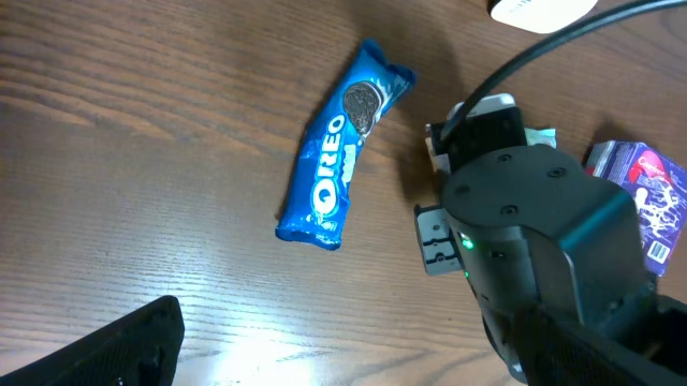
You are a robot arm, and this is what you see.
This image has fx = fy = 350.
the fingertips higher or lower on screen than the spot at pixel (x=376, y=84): Lower
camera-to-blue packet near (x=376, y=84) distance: 30.2 cm
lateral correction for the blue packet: Right by 2.6 cm
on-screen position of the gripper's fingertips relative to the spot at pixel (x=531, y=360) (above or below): Above
